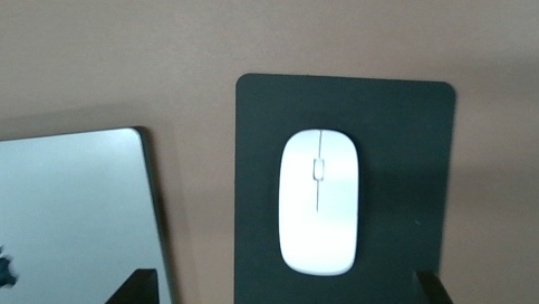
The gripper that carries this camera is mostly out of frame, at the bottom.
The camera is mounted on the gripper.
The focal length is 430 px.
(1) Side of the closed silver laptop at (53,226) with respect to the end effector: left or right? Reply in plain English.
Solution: Should be left.
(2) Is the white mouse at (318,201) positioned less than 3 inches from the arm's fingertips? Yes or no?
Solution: no
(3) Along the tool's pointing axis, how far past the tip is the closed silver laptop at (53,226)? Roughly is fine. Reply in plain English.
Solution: 7 inches ahead.
